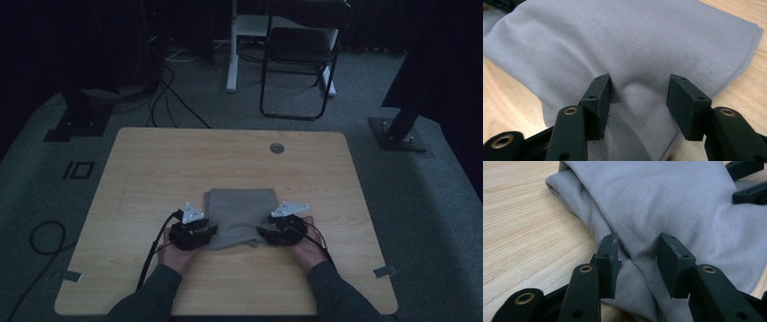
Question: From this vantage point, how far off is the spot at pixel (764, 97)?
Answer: 11.2 cm.

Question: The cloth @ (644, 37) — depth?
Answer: 10.3 cm.

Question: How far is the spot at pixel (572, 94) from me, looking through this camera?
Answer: 9.8 cm.

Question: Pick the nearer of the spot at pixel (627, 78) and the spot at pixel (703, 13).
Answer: The spot at pixel (627, 78).

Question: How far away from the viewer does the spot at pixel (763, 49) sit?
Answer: 13.3 cm.

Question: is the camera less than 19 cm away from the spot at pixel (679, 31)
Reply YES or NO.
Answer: YES.

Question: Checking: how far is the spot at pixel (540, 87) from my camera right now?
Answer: 9.9 cm.

